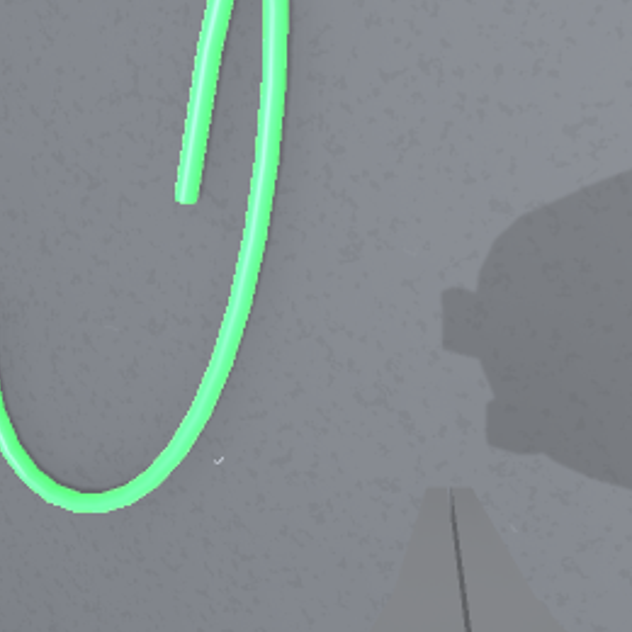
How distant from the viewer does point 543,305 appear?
0.543 ft

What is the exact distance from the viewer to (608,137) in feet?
0.48

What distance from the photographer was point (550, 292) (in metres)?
0.16

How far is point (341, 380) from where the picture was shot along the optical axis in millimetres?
197

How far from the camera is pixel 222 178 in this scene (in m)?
0.20

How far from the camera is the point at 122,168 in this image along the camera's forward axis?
0.686 feet
